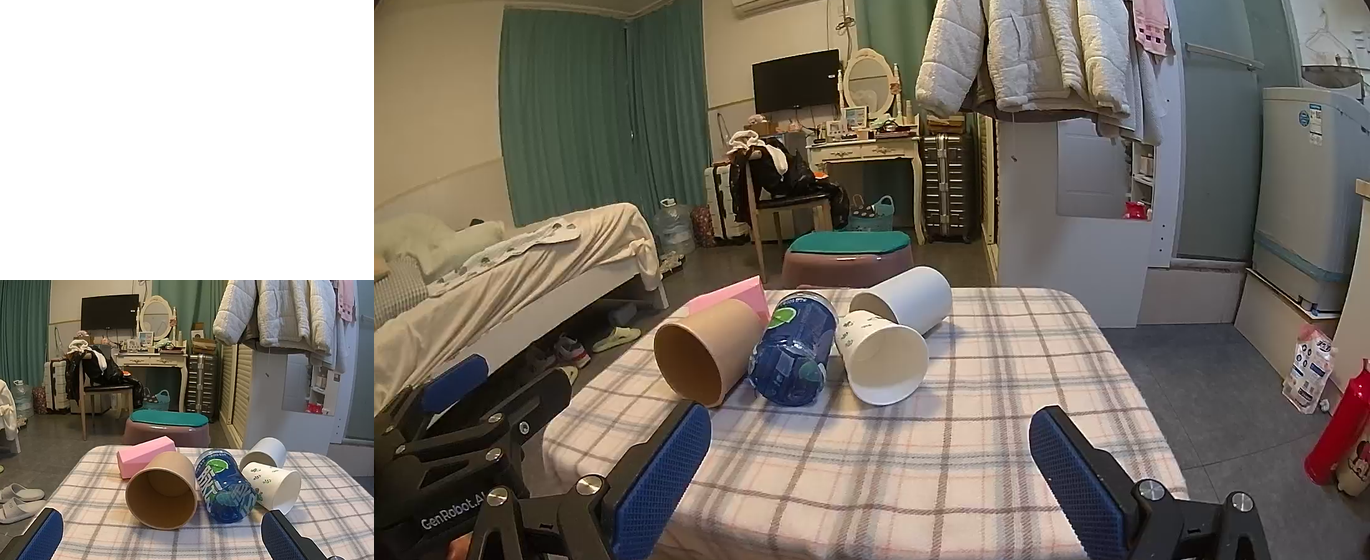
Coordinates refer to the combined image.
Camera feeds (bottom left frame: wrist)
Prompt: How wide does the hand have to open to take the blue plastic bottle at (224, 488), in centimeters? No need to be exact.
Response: I'd put it at 6 cm.

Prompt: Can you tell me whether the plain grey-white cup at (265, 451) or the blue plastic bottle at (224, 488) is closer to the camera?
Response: Should be the blue plastic bottle.

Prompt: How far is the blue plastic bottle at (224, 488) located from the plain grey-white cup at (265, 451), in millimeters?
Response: Straight line: 131 mm.

